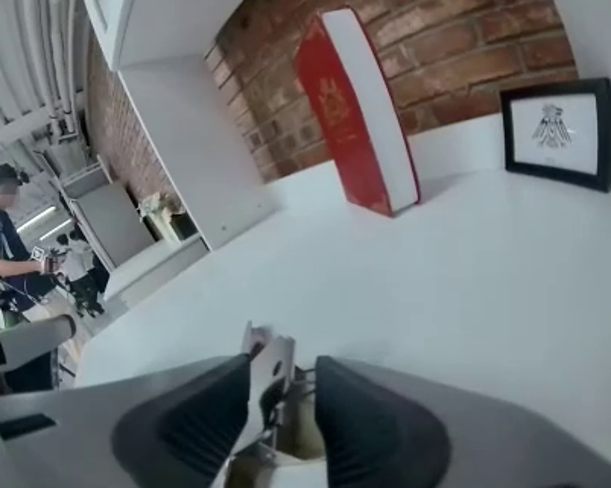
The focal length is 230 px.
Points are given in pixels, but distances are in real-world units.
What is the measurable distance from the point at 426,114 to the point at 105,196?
2583 mm

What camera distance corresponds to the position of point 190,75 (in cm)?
47.4

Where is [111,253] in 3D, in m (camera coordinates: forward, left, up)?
(1.757, 1.857, -0.091)

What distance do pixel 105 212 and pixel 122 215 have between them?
0.556 feet

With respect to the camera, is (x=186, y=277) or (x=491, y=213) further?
(x=186, y=277)

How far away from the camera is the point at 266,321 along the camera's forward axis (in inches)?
8.64

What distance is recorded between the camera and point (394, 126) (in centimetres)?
25.9

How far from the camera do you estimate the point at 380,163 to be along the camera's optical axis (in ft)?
0.875

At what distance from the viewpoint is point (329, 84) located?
0.277 meters

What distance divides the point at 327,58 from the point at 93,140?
3518mm

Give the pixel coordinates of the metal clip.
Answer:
(266,453)

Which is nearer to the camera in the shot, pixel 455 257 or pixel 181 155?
pixel 455 257

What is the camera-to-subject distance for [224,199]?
55.5 centimetres

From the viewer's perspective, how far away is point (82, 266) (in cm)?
245.5

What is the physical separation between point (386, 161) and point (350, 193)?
148mm

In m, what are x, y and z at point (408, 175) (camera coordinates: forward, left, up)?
(0.283, -0.135, 0.089)

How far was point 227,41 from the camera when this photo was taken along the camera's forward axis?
0.502 metres

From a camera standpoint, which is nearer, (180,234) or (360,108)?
(360,108)
